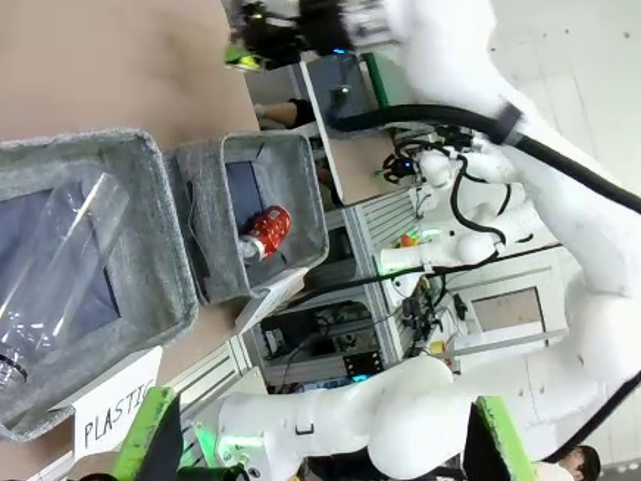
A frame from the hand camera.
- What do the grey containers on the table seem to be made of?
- They look like they're made of grey felt or a similar fabric.
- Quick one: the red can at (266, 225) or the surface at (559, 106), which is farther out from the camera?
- the surface at (559, 106)
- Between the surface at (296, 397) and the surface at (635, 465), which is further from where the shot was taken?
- the surface at (635, 465)
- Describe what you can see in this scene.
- On a brown tabletop are two grey containers, one holding a clear plastic bottle and the other a red and white can, with a handwritten sign reading "PLASTIC" by the one with the bottle. White robot arms with black cables reach across the view, and green-tipped gripper fingers show at the bottom edge. Behind them is a room with more robotic equipment, metal frames, a door and parts of people.
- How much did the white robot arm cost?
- The photo doesn't show what the arm cost, so I can't tell.
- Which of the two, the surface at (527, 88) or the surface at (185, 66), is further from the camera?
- the surface at (527, 88)
